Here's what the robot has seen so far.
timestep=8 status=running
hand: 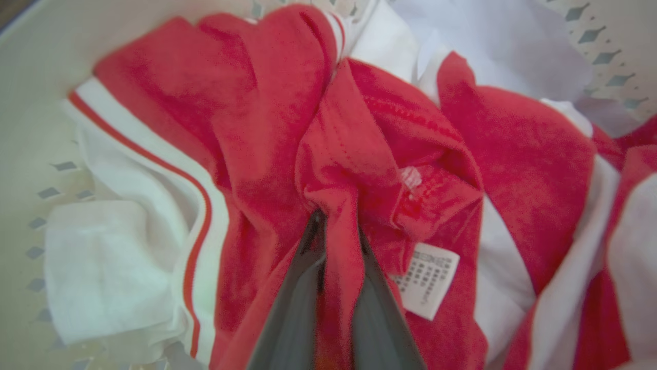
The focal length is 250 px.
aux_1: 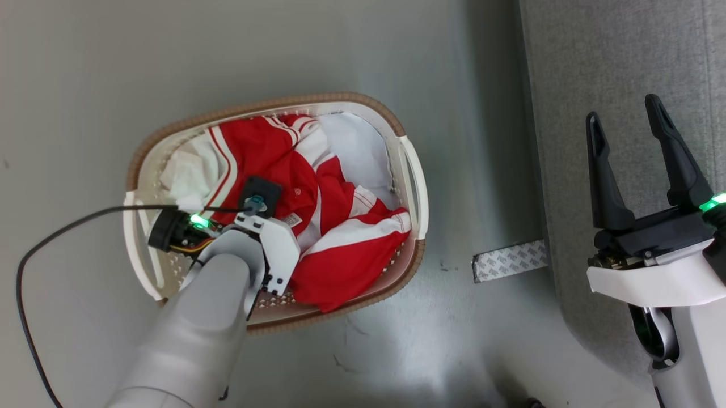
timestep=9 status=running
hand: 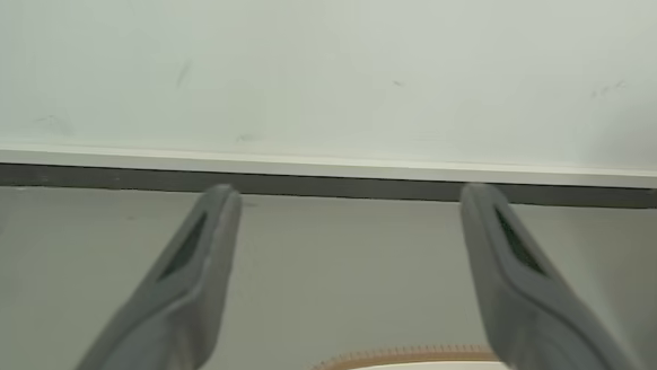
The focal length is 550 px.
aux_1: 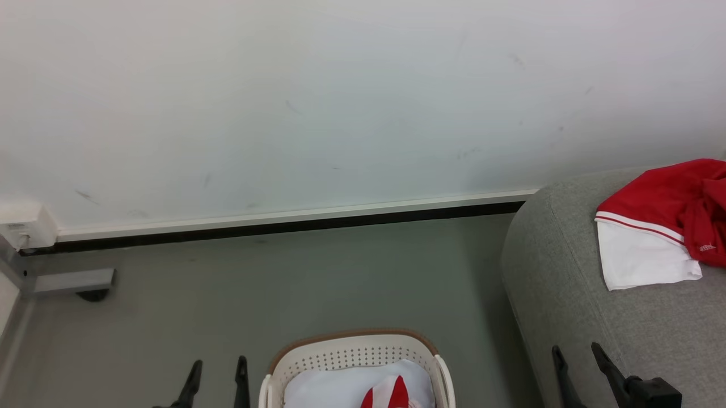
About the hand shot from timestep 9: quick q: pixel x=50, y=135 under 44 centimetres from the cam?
no
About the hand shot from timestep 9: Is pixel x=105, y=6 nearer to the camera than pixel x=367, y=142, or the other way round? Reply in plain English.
Looking at pixel x=367, y=142 and pixel x=105, y=6, the camera sits closer to pixel x=105, y=6.
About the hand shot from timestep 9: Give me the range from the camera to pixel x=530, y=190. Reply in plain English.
The camera is separated from pixel x=530, y=190 by 84.1 centimetres.
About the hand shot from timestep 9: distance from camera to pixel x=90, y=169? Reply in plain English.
The depth at pixel x=90, y=169 is 79.1 centimetres.
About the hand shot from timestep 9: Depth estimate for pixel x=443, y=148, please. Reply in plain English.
From where the picture was taken, pixel x=443, y=148 is about 79.8 centimetres away.
